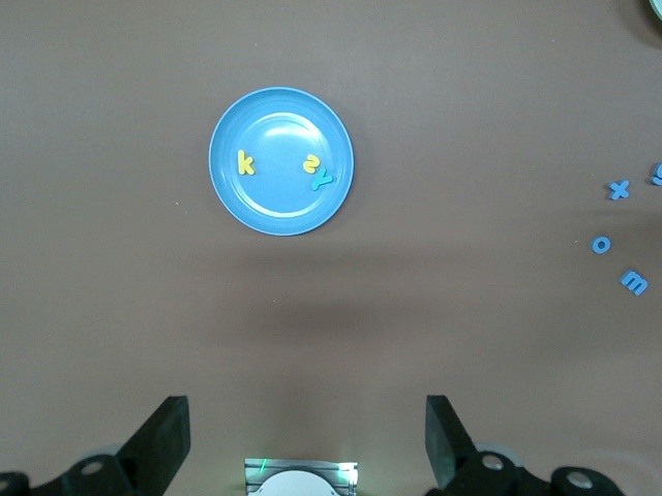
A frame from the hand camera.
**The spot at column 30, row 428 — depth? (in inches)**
approximately 27 in

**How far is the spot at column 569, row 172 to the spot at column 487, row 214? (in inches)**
approximately 5 in

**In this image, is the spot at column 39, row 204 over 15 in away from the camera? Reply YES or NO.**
YES

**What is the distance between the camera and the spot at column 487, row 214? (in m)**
approximately 0.58 m

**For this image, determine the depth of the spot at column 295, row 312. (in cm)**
approximately 62 cm

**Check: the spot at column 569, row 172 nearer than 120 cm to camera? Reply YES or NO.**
YES

